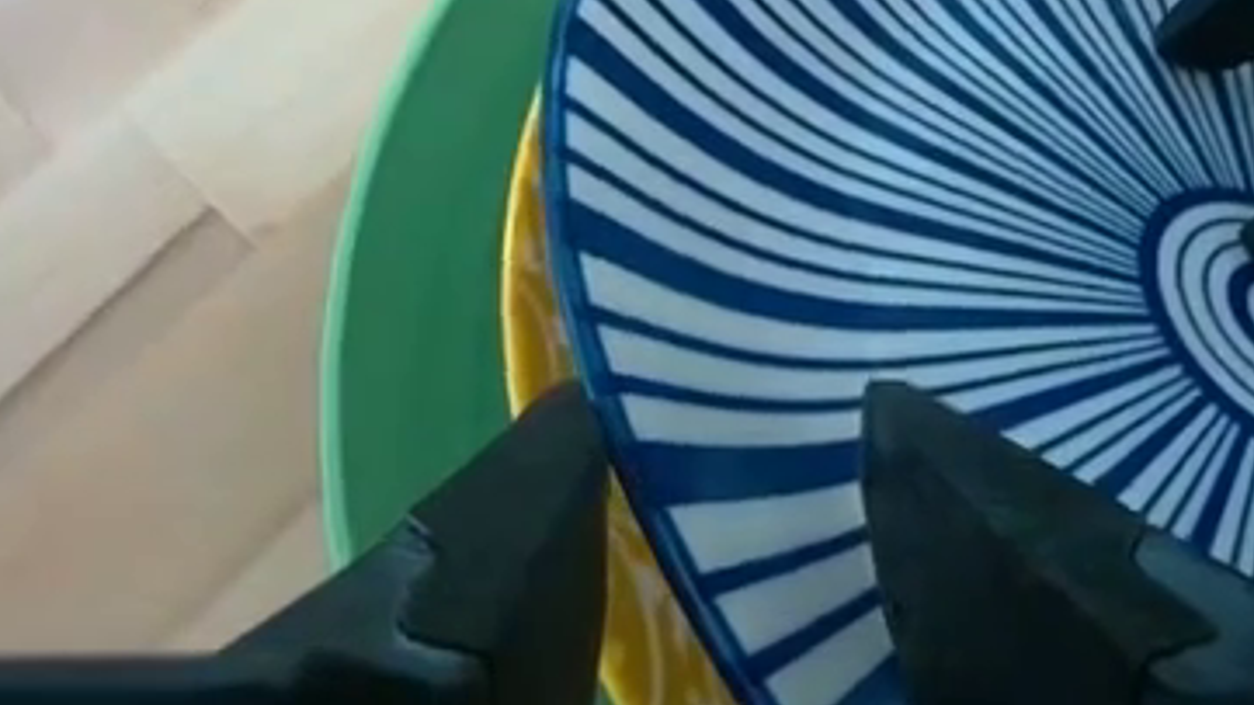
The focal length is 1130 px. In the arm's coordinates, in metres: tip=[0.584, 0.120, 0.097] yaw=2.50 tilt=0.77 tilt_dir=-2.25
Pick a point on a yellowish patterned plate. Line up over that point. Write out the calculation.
Yellowish patterned plate: at (647, 658)
Where the gripper would land: (718, 479)
Offset right in the picture ≈ -0.009 m
Offset up in the picture ≈ -0.020 m
Picture right, in the arm's axes = (cos(yaw), sin(yaw)) = (cos(2.50), sin(2.50)) = (-0.801, 0.598)
Picture up, in the arm's axes = (-sin(yaw), cos(yaw)) = (-0.598, -0.801)
Move = offset right × picture right + offset up × picture up = -0.009 × (-0.801, 0.598) + (-0.020) × (-0.598, -0.801) = (0.019, 0.011) m
Goal = tip + move = (0.584, 0.120) + (0.019, 0.011) = (0.603, 0.131) m
Length of the move = √(0.019² + 0.011²) = 0.022 m
Lined up before the move (within 0.02 m)? 0.022 ≥ 0.02, so no
